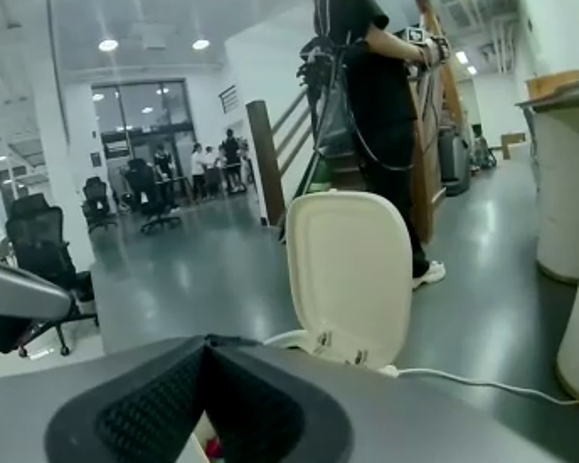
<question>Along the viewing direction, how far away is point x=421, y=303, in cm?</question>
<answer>Maybe 114.5 cm.</answer>
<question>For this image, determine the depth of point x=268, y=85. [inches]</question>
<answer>Roughly 101.4 in from the viewpoint.</answer>
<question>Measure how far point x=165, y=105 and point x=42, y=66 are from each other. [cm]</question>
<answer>They're about 263.6 cm apart.</answer>
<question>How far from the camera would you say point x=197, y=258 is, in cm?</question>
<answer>I'd say 213.4 cm.</answer>
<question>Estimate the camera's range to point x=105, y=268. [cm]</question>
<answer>Maybe 202.6 cm.</answer>
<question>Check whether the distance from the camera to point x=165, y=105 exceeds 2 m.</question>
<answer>Yep.</answer>
